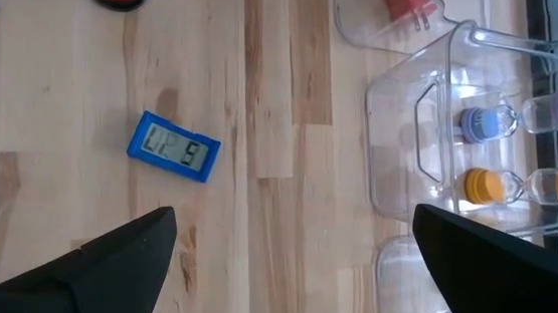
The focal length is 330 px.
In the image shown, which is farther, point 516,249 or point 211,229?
point 211,229

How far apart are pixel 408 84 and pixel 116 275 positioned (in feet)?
1.158

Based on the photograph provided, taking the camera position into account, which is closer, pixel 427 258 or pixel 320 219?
pixel 427 258

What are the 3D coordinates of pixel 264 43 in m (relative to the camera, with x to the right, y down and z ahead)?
(-0.013, -0.103, 0.296)

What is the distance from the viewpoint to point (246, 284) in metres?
0.273

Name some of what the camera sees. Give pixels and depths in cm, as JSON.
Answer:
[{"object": "small blue digital clock", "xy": [174, 145], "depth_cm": 24.7}]

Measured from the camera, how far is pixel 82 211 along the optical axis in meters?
0.229

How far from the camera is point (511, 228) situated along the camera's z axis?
410mm

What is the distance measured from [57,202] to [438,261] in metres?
0.240

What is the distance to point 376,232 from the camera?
330 millimetres

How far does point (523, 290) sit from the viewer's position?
6.8 centimetres

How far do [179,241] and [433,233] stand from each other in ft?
0.673

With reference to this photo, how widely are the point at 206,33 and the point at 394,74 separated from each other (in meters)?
0.196

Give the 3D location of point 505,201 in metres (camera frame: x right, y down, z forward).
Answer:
(0.251, 0.050, 0.363)

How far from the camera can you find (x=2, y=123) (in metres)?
0.214

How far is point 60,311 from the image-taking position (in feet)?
0.177

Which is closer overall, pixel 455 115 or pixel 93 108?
pixel 93 108

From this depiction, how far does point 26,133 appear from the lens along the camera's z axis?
219mm
